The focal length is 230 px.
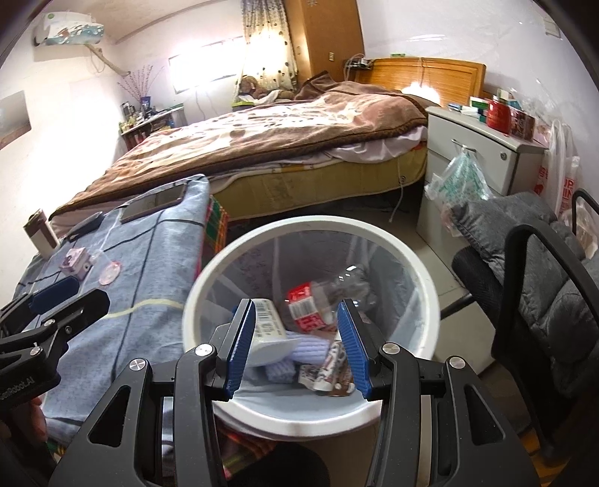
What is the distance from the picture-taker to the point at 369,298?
24.6 centimetres

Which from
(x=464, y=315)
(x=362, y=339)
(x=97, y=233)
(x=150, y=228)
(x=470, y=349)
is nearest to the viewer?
(x=362, y=339)

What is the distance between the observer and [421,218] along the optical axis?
89.4 centimetres

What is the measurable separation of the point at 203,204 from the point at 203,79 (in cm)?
272.5

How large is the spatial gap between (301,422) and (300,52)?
2.62m

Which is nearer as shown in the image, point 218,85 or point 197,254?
point 197,254

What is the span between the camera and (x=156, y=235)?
0.31 meters

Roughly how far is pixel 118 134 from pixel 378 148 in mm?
2694

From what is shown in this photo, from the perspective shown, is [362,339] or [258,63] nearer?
[362,339]

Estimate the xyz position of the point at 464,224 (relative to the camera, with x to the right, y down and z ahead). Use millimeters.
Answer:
(317, -45, 342)

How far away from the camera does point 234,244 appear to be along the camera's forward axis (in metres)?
0.27

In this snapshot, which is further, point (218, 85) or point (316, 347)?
point (218, 85)

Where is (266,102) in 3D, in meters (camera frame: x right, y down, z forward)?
(-0.287, -1.564, 2.095)

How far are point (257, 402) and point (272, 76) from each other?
115.92 inches

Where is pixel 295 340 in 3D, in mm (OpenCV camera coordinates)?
(2, 95, 227)

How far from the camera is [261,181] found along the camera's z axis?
2.478ft

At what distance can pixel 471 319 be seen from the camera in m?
0.62

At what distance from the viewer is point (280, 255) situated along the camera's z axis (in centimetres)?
30.2

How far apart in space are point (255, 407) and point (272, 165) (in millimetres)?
724

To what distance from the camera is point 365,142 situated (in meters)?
0.73

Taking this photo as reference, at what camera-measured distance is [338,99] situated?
1.32 metres

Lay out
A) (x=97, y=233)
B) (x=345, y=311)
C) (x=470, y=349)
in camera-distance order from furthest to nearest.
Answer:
(x=470, y=349) > (x=97, y=233) > (x=345, y=311)

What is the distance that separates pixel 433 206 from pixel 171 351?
936mm
